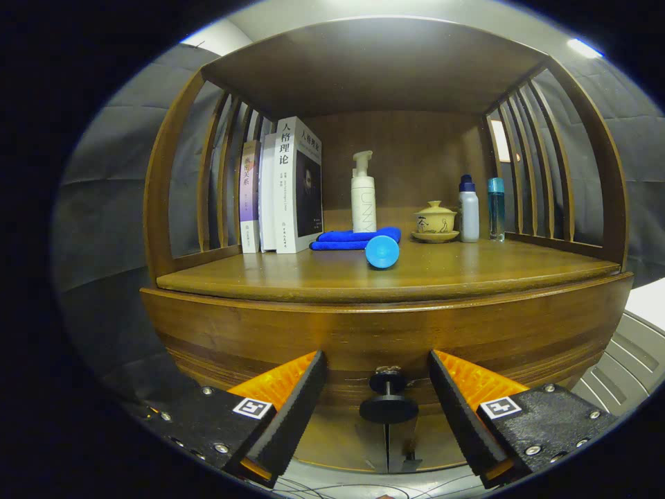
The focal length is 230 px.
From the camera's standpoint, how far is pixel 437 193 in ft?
1.518

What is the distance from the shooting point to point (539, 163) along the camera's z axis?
0.229 metres

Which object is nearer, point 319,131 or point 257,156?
point 257,156

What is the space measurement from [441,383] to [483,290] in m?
0.083

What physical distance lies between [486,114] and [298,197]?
509mm

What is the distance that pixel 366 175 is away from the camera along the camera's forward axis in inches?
15.85

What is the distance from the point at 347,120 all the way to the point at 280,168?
11.08 inches

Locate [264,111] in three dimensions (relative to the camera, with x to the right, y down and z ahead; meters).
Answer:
(-0.185, -0.380, 0.436)

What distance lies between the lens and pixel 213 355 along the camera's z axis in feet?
0.558

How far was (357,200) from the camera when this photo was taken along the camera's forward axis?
0.399m

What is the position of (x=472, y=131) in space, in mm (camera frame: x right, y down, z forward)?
(325, -349, 412)

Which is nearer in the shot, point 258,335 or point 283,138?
point 258,335

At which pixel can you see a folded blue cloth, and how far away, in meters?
(352,240), 0.368 meters

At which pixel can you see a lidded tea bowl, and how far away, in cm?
(436, 220), 35.9 cm

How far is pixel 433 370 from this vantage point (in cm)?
11.4

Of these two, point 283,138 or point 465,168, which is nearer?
point 283,138

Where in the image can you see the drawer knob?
(388, 402)

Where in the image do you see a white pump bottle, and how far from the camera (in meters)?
(362, 193), 0.394 meters

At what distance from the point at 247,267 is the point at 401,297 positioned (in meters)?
0.193

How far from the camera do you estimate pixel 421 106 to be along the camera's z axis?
0.411 m

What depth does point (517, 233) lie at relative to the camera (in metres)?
0.336

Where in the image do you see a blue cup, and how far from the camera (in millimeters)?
(382,251), 209 millimeters
